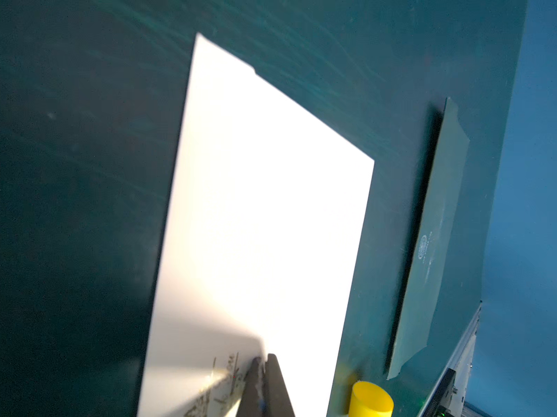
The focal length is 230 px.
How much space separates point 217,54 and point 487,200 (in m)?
0.459

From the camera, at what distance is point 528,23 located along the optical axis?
36.0 cm

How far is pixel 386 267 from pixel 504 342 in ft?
1.870

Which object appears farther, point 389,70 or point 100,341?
point 389,70

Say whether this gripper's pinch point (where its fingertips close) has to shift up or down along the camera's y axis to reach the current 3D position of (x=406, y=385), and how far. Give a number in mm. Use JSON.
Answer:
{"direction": "down", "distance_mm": 120}

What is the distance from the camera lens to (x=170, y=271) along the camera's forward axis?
6.6 centimetres

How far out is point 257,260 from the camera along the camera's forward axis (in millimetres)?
88

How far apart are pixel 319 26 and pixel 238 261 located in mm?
90

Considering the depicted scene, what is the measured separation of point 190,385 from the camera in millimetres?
75

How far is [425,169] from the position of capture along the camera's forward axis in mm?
192

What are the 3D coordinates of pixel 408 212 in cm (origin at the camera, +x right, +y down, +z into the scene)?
(9.6, 0.4, 18.0)

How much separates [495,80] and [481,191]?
130 millimetres

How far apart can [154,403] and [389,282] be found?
16.1 centimetres

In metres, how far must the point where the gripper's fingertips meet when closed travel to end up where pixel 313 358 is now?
0.042

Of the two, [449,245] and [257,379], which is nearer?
[257,379]

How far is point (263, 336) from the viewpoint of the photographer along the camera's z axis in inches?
3.73

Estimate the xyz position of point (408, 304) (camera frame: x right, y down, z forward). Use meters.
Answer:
(0.110, 0.077, 0.203)

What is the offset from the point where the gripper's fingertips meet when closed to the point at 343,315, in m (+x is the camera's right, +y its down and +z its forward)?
(0.043, 0.003, 0.045)

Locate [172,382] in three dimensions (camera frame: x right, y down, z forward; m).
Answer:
(-0.034, 0.053, 0.070)

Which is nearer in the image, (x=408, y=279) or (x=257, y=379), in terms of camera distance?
(x=257, y=379)

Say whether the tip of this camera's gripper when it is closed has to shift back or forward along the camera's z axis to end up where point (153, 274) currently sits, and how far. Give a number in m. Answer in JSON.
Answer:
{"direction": "back", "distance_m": 0.028}

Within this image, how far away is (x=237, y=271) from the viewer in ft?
0.270

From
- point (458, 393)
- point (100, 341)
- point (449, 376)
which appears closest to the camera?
point (100, 341)

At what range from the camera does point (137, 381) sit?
0.064 metres

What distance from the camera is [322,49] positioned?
0.325 feet

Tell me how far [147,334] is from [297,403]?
94 millimetres

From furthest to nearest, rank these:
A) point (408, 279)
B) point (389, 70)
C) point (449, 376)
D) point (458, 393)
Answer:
point (458, 393), point (449, 376), point (408, 279), point (389, 70)
